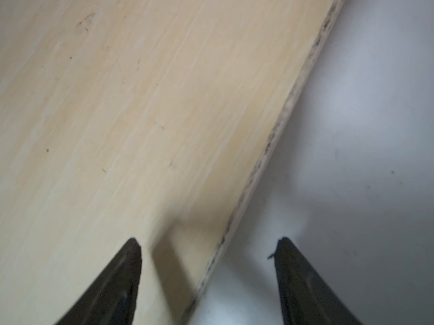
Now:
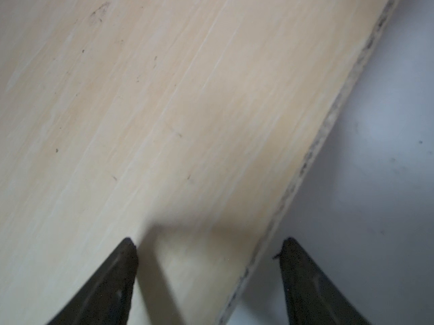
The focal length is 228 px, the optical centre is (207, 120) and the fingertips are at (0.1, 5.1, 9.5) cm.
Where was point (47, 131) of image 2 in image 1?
[38, 133]
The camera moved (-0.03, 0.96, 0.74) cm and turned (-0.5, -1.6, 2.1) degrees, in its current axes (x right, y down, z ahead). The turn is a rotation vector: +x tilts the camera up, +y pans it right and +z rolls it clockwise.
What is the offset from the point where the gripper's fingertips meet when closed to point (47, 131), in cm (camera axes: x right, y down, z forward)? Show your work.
Same point in image 1: (38, 133)
Lens distortion: small
Without the rotation = (38, 133) rotated by (0.5, 1.6, -2.1) degrees = (48, 137)
Shift in y = 137 − 131 = 6 px, too small to triangulate
Estimated depth ≈ 13.3 cm
Right of the camera = (x − centre x) × depth / focal length = (47 − 207) × 13.3 / 228 = -9.3 cm
Down from the camera = (y − centre y) × depth / focal length = (131 − 120) × 13.3 / 228 = 0.6 cm
From the fingertips = (right, down, depth) − fingertips = (-9.3, 0.6, 13.3) − (0.1, 5.1, 9.5) = (-9.4, -4.5, 3.8) cm
Between the fingers? no
